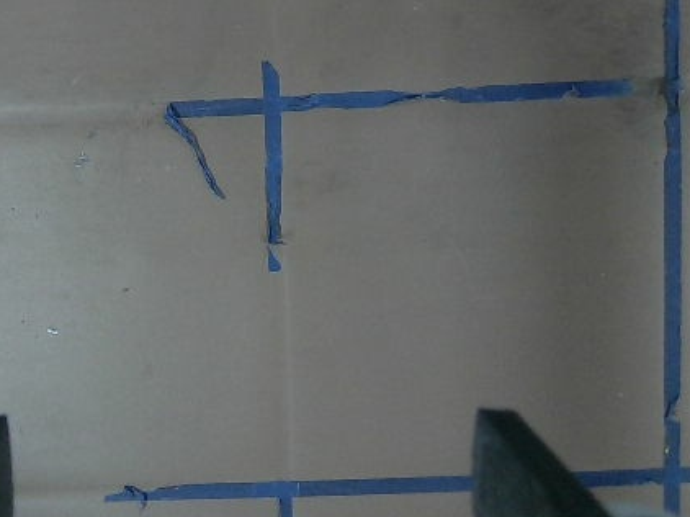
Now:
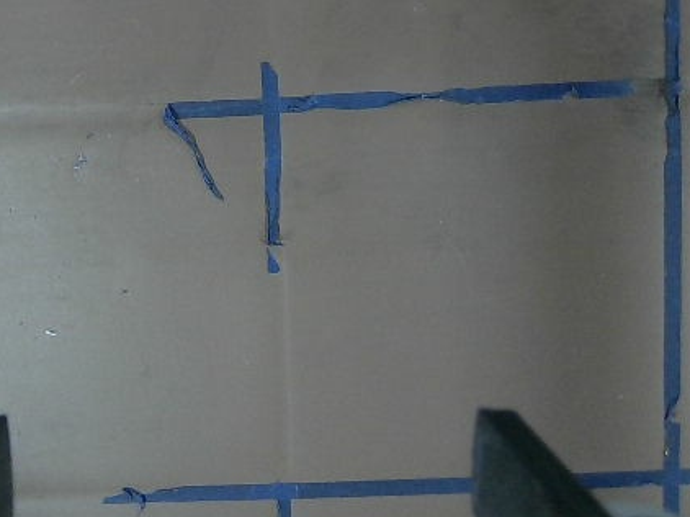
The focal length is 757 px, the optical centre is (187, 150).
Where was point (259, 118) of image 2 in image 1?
[260, 117]
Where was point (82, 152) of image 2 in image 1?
[84, 151]
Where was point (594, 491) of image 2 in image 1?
[594, 490]
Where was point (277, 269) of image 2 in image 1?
[278, 267]
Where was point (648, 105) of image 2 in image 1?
[647, 104]
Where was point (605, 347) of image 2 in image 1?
[606, 346]
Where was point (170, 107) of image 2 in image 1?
[172, 106]
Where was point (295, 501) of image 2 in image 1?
[295, 499]
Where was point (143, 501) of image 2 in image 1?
[144, 499]
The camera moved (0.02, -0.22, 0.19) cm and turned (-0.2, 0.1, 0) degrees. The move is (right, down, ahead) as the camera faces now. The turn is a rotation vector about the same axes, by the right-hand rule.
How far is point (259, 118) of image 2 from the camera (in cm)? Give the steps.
Same point in image 1: (260, 117)
Lens distortion: small
Corrected for the turn = (260, 117) rotated by (0.2, -0.1, 0) degrees = (259, 114)
Shift in y = 114 - 118 = -4 px, too small to triangulate
Depth ≈ 45.7 cm
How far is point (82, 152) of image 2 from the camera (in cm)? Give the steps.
Same point in image 1: (84, 151)
Lens distortion: small
Corrected for the turn = (84, 151) rotated by (0.2, -0.1, 0) degrees = (83, 148)
Shift in y = 148 - 152 = -4 px, too small to triangulate
Depth ≈ 46.2 cm
